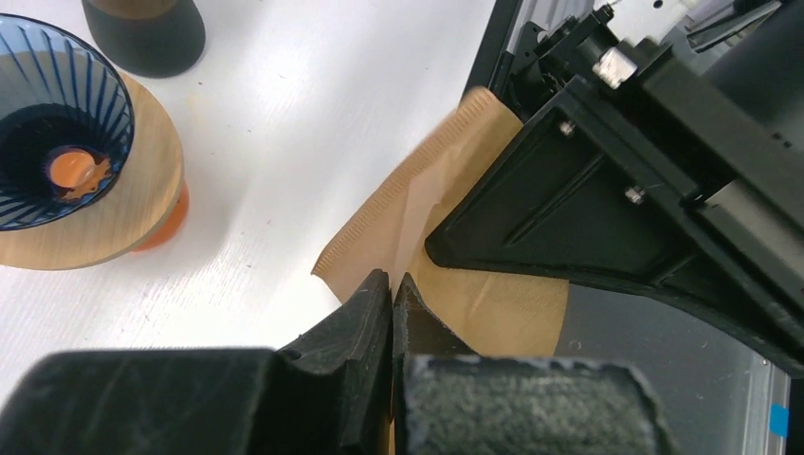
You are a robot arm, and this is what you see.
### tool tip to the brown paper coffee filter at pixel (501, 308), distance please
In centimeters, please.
4.9

